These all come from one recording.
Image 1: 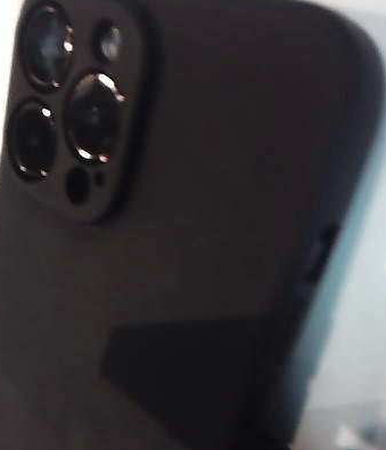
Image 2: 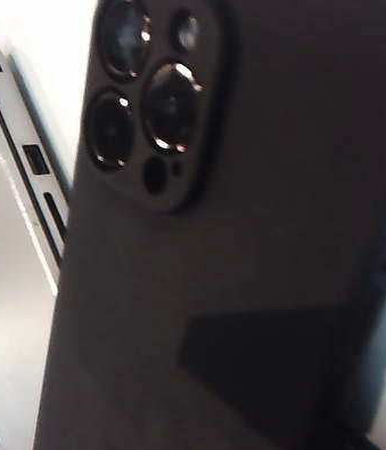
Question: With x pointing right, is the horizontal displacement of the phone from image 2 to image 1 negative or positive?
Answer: Negative.

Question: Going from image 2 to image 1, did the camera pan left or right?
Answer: Right.

